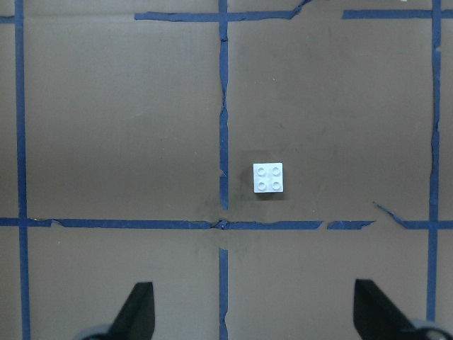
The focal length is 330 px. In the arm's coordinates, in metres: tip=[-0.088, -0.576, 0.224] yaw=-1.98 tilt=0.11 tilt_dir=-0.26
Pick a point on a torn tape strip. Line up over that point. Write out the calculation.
Torn tape strip: at (338, 224)
Spot straight below the gripper: (242, 219)
Offset right in the image ≈ 0.110 m
Offset up in the image ≈ -0.008 m
Image right, in the arm's axes = (cos(yaw), sin(yaw)) = (cos(-1.98), sin(-1.98)) = (-0.398, -0.917)
Image up, in the arm's axes = (-sin(yaw), cos(yaw)) = (0.917, -0.398)
Move = offset right × image right + offset up × image up = 0.110 × (-0.398, -0.917) + (-0.008) × (0.917, -0.398) = (-0.051, -0.098) m
New position = tip + move = (-0.088, -0.576) + (-0.051, -0.098) = (-0.139, -0.674) m
Length of the move = √((-0.051)² + (-0.098)²) = 0.110 m
Already lined up (within 0.02 m)? 0.110 ≥ 0.02, so no
